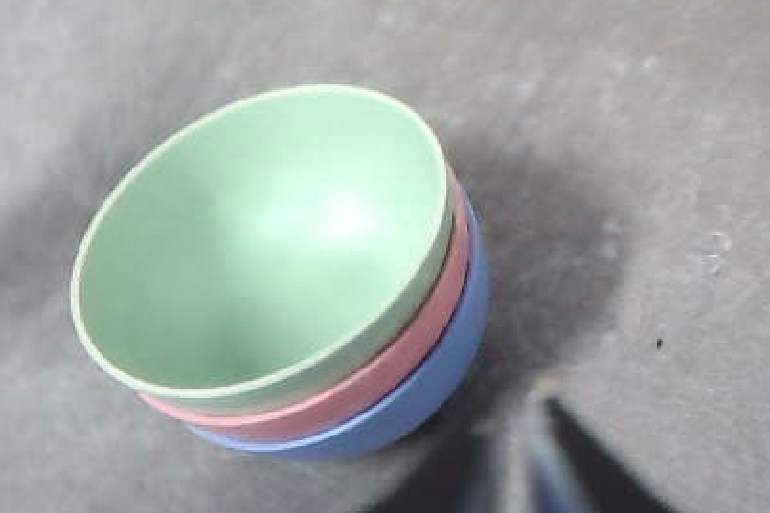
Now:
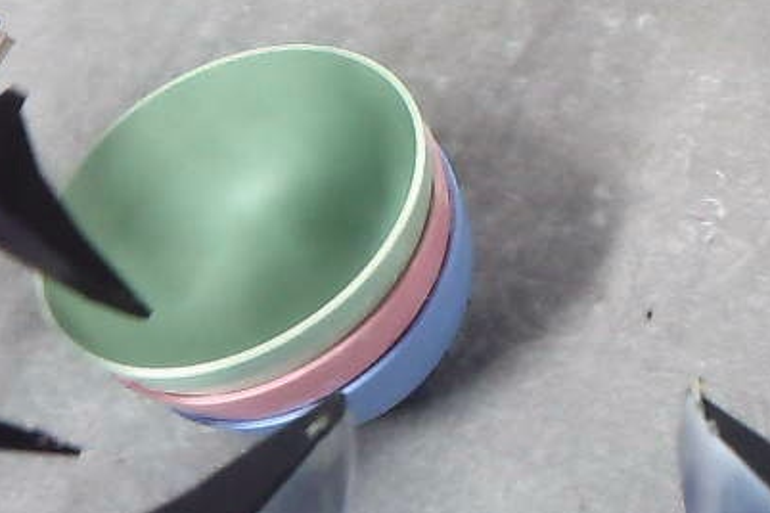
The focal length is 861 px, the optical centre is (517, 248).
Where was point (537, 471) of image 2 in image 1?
hidden
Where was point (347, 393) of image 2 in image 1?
[370, 416]
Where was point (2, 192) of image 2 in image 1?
moved
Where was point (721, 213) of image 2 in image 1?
[727, 246]
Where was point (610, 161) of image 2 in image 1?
[619, 197]
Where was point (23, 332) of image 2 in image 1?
[45, 361]
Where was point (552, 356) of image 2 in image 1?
[565, 384]
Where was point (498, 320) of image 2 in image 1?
[513, 349]
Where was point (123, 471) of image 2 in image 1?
[143, 499]
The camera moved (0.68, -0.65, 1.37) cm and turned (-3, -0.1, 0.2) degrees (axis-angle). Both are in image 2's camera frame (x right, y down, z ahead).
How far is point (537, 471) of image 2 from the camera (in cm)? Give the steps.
Match in image 1: hidden, so can't triangulate
Depth by eye ≈ 34.4 cm
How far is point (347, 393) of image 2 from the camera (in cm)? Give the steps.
Match in image 1: (370, 416)
Lens distortion: small
With the camera's turn undone = (370, 416) rotated by (3, 0.1, -0.2) degrees = (373, 370)
Disparity in x = 373 - 347 = 26 px
Pixels from centre = 373 - 517 = -144 px
Depth = (focal length * move right - pixels from centre * move ahead) / disparity = (861 * 0.68 - (-144) * 1.37) / 26 = (585.48 - (-197.28)) / 26 = 782.76 / 26 = 30.1 cm
